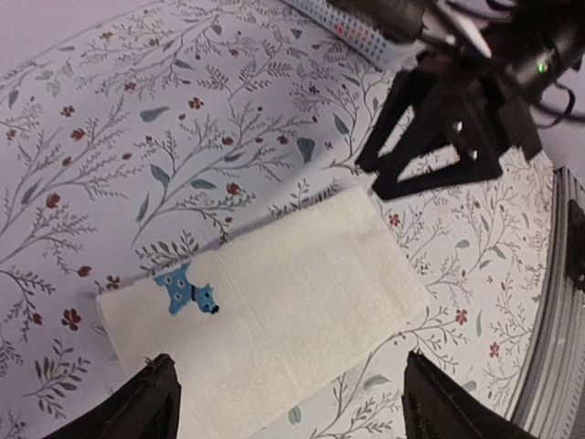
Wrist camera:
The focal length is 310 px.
<question>Find the distance between pixel x=342, y=399 and pixel x=368, y=304.
Options: 0.34 meters | 0.08 meters | 0.17 meters | 0.71 meters</question>
<answer>0.08 meters</answer>
<question>Find the distance between pixel x=305, y=169 and pixel x=484, y=319.
Options: 0.17 meters | 0.25 meters | 0.36 meters | 0.52 meters</question>
<answer>0.25 meters</answer>
<question>Find the distance between pixel x=485, y=19 and pixel x=122, y=29.
Options: 0.19 meters | 0.42 meters</question>
<answer>0.42 meters</answer>
